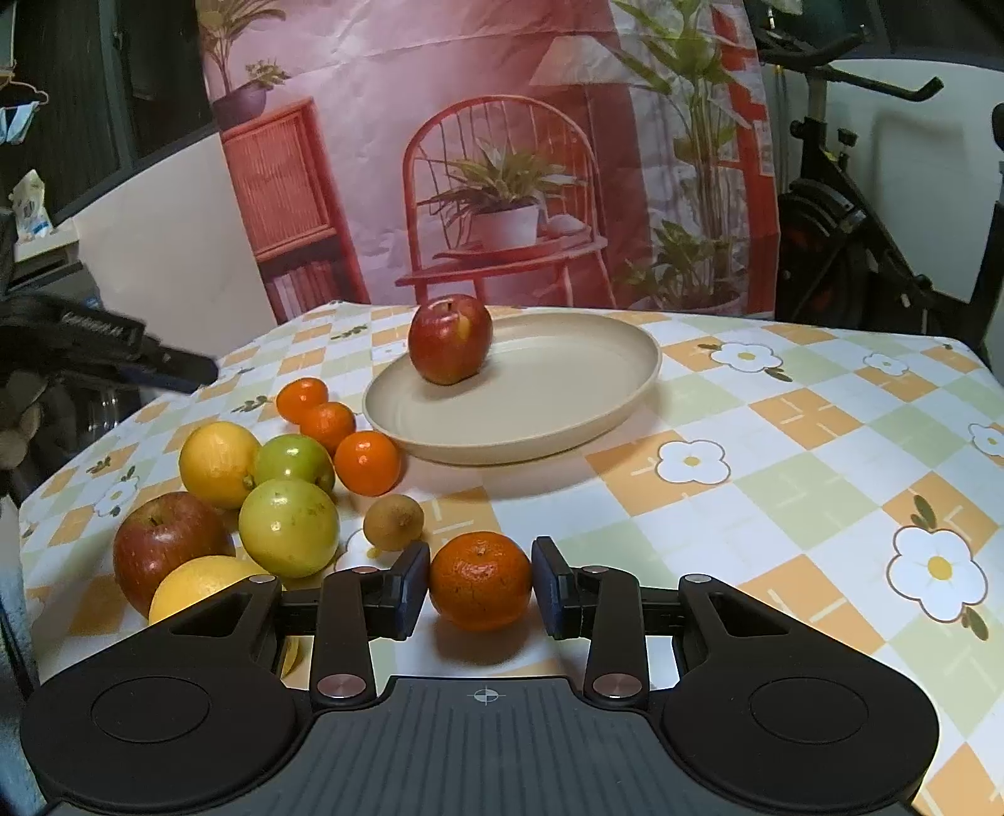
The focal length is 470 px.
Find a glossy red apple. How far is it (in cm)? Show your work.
Location: (449, 339)
Opposite edges: (450, 295), (450, 385)
Size in the image = 385 − 295 = 90 px
Physical size ≈ 6.6 cm
Distance = focal length × physical size / size in the image = 470 × 6.6 / 90 = 34.5 cm
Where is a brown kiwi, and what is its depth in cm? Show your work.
Location: (394, 521)
Opposite edges: (363, 523), (424, 523)
Size in the image = 424 − 363 = 61 px
Physical size ≈ 2.8 cm
Distance = focal length × physical size / size in the image = 470 × 2.8 / 61 = 21.6 cm
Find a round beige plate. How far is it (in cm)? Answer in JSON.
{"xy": [565, 402], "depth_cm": 29.0}
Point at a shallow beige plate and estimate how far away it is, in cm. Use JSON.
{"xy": [628, 371], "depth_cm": 30.0}
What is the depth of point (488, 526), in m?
0.216
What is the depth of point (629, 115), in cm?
79.8
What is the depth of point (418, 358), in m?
0.329
